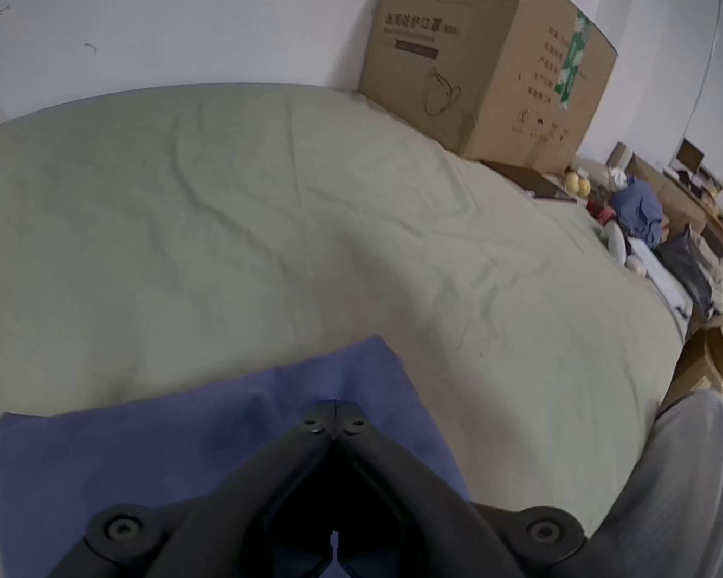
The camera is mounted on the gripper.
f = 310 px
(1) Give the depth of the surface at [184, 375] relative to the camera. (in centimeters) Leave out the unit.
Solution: 17.6
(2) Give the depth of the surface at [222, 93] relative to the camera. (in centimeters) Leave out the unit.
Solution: 64.4
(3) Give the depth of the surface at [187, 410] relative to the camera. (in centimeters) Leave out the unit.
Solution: 15.0
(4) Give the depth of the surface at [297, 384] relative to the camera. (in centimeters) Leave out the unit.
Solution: 18.3
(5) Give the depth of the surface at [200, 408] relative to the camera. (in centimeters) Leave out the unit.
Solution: 15.3
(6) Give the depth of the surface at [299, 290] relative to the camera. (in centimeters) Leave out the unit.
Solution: 25.3
